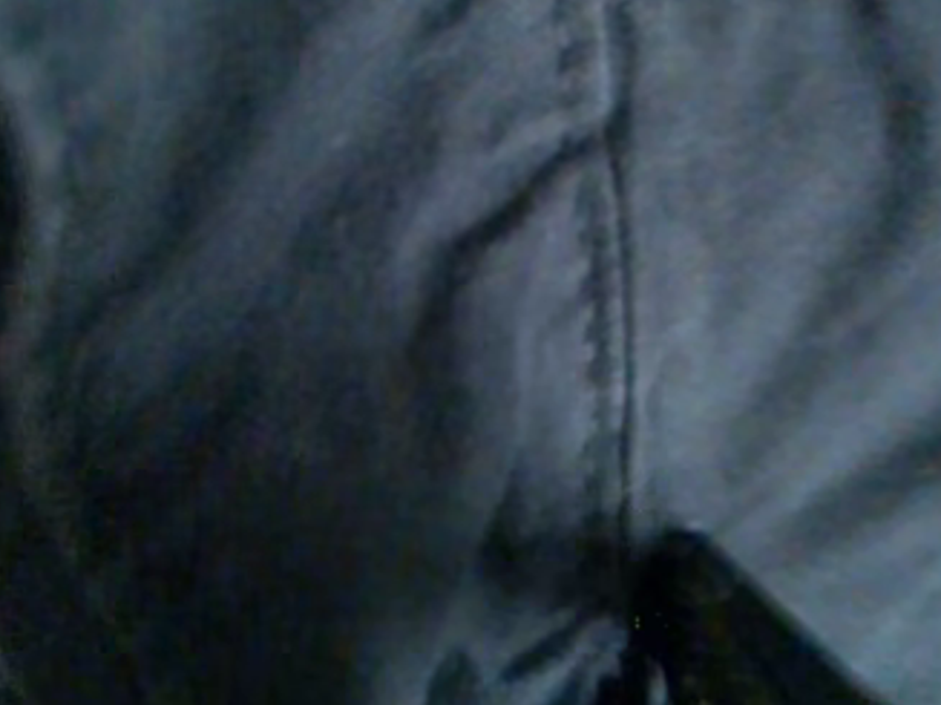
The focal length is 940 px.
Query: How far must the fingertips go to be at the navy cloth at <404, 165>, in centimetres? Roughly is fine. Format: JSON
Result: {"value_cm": 4}
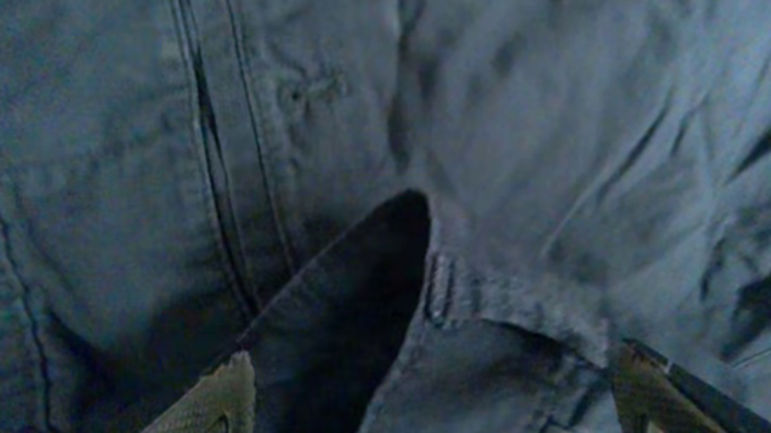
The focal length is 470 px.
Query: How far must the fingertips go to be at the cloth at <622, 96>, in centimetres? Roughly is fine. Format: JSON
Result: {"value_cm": 13}
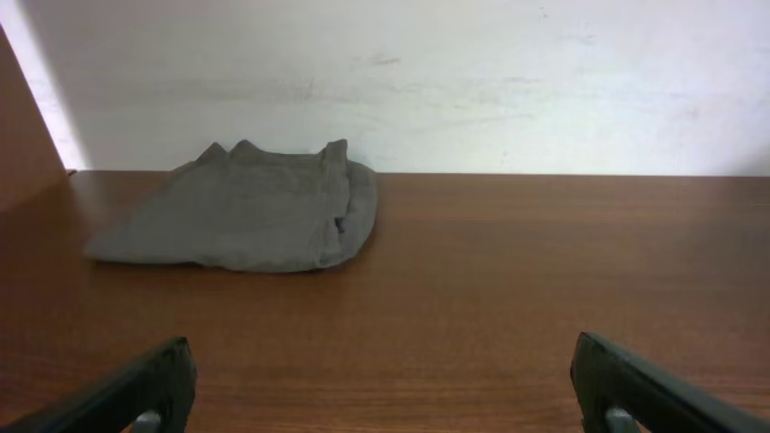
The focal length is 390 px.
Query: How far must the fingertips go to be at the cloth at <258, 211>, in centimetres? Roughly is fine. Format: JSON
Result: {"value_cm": 41}
